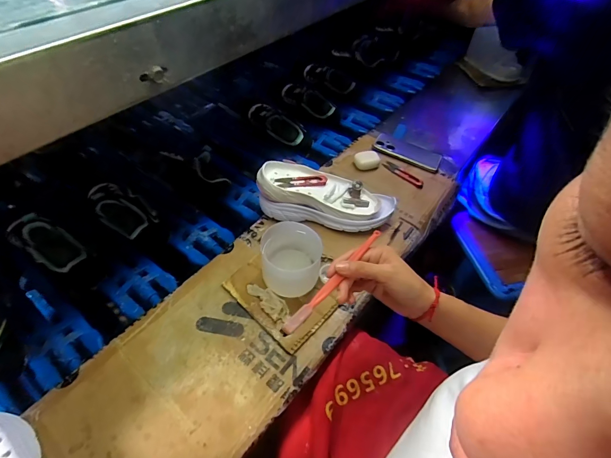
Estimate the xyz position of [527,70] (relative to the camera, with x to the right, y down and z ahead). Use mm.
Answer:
(624, -447, 960)

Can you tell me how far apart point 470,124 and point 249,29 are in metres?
1.166

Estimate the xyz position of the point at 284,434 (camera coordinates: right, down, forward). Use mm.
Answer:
(-32, 306, 511)

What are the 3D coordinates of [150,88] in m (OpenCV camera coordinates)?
(-0.167, -0.152, 0.368)

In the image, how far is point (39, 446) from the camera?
40.8 cm

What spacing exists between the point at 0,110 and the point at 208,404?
391 mm

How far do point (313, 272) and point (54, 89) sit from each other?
367 millimetres

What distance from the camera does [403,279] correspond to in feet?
1.278

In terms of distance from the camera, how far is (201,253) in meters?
0.652

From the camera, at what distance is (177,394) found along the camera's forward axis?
457 mm

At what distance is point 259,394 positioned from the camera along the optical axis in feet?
1.537

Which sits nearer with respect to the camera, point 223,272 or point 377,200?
point 223,272

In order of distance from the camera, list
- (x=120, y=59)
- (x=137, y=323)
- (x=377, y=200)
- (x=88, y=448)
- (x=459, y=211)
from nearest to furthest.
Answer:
1. (x=120, y=59)
2. (x=88, y=448)
3. (x=137, y=323)
4. (x=377, y=200)
5. (x=459, y=211)

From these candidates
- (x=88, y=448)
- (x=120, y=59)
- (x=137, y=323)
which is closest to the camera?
(x=120, y=59)

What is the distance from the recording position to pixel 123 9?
1.073 ft

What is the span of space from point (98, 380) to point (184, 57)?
0.431 m

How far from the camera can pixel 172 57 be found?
1.210 ft

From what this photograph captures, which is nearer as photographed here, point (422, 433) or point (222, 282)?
point (422, 433)

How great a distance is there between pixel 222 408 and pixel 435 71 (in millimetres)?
1174

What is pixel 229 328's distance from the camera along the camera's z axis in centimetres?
52.4

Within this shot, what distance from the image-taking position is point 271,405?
46.2 cm

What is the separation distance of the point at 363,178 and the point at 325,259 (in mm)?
245

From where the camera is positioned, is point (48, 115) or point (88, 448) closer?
point (48, 115)
